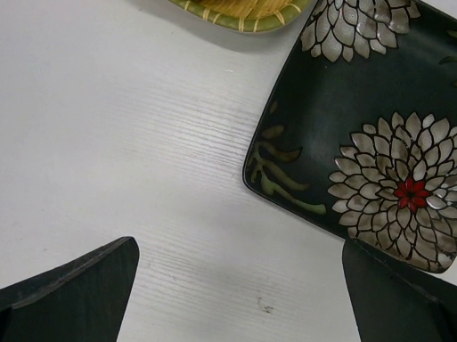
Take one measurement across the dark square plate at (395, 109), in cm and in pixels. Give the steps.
True size: about 19.4 cm
Edge pixels: (336, 233), (441, 12)
Apparent size = sqrt((441 - 336)^2 + (233 - 12)^2) = 245 px
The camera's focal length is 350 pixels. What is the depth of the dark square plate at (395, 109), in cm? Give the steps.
Distance = focal length * true size / apparent size = 350 * 19.4 / 245 = 27.7 cm
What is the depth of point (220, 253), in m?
0.299
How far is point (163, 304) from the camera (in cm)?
29.9
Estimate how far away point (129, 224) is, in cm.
29.4
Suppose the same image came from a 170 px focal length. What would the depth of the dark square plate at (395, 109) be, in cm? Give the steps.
Distance = focal length * true size / apparent size = 170 * 19.4 / 245 = 13.5 cm
